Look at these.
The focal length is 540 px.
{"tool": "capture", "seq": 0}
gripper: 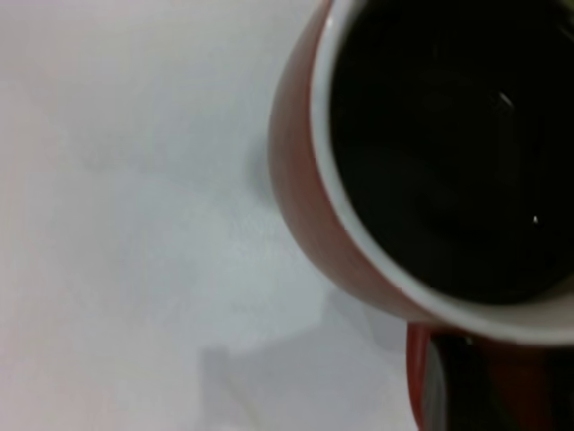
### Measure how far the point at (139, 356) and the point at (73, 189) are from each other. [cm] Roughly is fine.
about 6cm

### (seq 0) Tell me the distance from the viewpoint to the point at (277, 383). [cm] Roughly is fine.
about 20cm

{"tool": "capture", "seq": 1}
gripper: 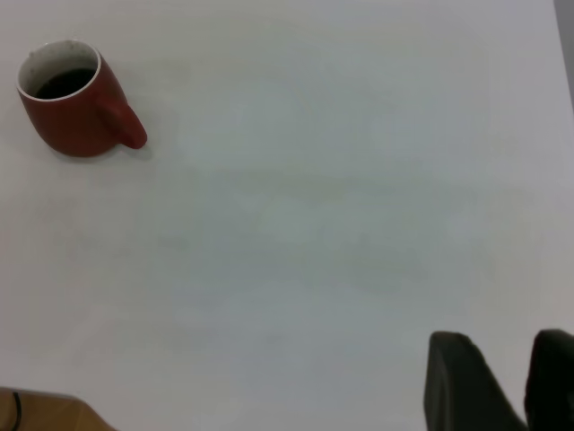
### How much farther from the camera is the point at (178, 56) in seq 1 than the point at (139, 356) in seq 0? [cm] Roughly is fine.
45cm

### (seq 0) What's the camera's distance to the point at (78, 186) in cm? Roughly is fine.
about 20cm

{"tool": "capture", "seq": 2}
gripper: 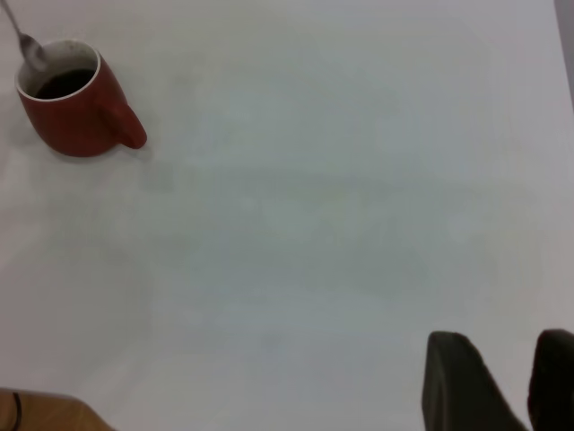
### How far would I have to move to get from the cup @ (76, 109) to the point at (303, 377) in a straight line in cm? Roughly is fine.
about 32cm

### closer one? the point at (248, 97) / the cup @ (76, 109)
the cup @ (76, 109)

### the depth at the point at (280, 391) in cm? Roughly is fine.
about 46cm

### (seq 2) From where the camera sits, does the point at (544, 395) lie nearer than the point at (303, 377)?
yes

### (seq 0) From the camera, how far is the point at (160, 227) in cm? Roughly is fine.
about 20cm

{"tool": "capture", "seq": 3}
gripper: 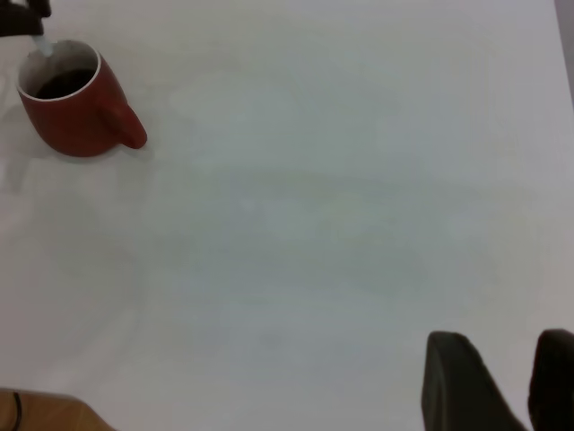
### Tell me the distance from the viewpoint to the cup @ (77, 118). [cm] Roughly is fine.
about 52cm

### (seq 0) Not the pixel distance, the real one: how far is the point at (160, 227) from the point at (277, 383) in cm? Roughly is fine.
about 7cm

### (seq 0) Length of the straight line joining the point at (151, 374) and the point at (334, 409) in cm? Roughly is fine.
about 7cm

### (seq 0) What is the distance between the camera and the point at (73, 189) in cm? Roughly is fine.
about 20cm

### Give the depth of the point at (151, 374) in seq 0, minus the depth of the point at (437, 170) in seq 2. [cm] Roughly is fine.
-37cm

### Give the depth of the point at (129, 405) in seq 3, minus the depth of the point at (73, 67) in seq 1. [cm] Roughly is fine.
-10cm

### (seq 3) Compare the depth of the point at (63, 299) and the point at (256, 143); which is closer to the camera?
the point at (63, 299)

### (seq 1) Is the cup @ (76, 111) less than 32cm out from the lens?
no

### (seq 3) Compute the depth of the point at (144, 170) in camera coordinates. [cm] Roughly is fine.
about 57cm

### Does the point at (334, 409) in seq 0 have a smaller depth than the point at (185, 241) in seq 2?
yes

